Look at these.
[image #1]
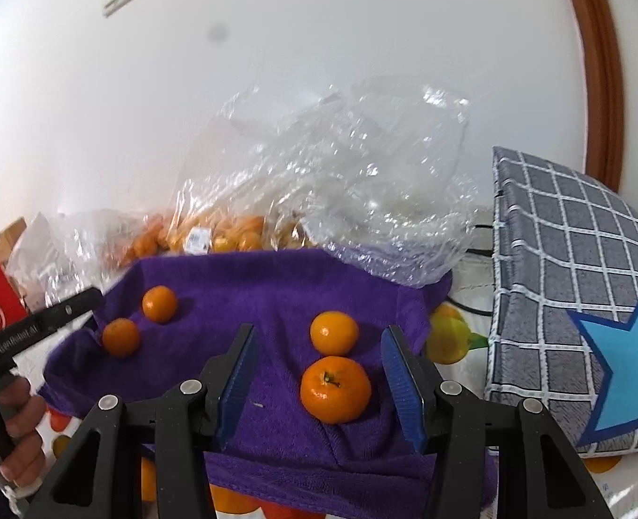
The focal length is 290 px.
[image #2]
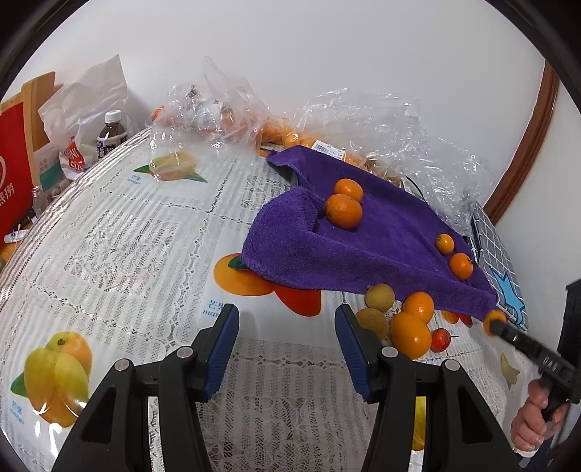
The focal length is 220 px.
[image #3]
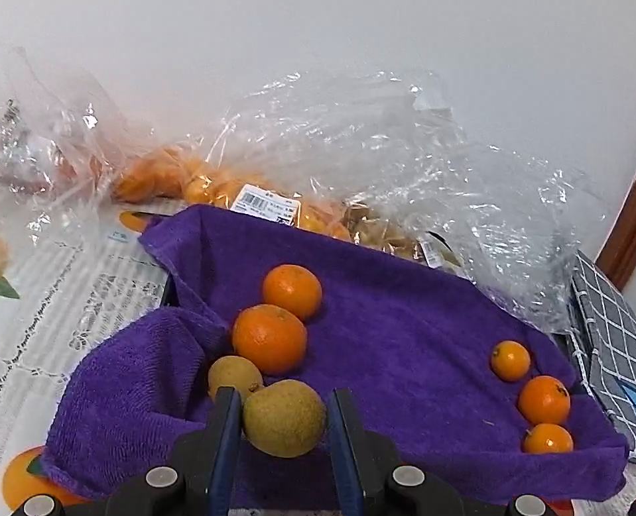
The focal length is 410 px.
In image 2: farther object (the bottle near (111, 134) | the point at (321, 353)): bottle near (111, 134)
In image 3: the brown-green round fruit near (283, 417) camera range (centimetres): 11
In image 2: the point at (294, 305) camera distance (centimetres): 15
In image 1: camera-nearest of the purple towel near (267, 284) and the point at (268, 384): point at (268, 384)
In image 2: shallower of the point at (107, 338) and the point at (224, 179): point at (107, 338)
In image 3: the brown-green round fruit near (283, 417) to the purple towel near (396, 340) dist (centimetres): 21
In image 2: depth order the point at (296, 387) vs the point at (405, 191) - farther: point at (405, 191)
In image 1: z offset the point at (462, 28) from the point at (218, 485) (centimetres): 14
